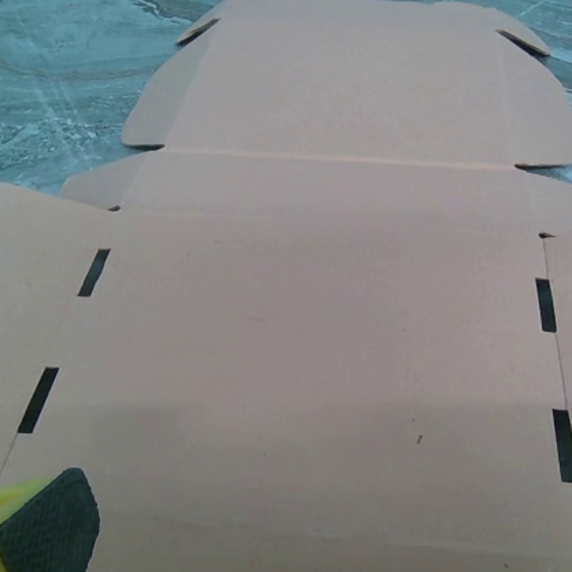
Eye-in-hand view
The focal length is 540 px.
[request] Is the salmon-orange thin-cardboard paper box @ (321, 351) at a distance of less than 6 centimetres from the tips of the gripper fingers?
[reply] nope
